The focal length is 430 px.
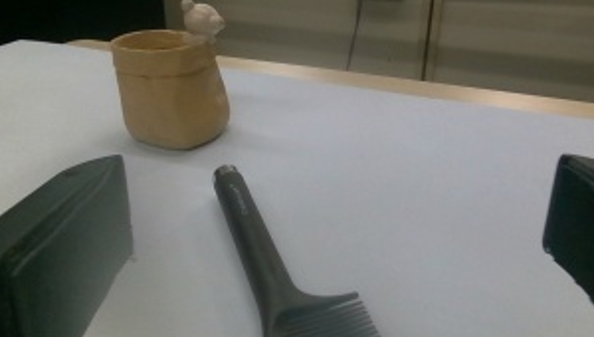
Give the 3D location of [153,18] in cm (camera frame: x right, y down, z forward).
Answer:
(-48.2, -50.4, 141.6)

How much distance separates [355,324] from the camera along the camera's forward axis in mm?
189

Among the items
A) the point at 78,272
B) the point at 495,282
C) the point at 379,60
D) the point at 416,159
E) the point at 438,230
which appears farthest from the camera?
the point at 379,60

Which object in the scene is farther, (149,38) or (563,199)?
(149,38)

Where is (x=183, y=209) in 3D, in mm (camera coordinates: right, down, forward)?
(-70, 25, 267)

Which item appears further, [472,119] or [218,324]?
[472,119]

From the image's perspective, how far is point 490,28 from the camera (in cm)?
132.7

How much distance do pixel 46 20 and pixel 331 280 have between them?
166.0 centimetres

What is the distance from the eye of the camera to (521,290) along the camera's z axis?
0.672 feet

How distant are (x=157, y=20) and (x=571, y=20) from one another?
1.285m

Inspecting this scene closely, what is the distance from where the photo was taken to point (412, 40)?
1.444m

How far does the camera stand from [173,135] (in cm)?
31.8

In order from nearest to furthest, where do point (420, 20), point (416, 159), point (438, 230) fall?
point (438, 230), point (416, 159), point (420, 20)

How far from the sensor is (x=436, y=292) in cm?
20.6

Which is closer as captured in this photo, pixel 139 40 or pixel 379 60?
pixel 139 40

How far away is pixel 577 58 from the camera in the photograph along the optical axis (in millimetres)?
1257

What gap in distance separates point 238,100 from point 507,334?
11.93 inches

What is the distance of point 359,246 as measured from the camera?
234mm

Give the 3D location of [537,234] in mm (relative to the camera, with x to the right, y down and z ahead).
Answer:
(132, 36, 237)

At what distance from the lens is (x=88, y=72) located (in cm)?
49.6

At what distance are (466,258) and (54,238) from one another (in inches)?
8.01

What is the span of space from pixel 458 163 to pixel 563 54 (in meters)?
1.233

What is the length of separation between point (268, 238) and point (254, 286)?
27 mm
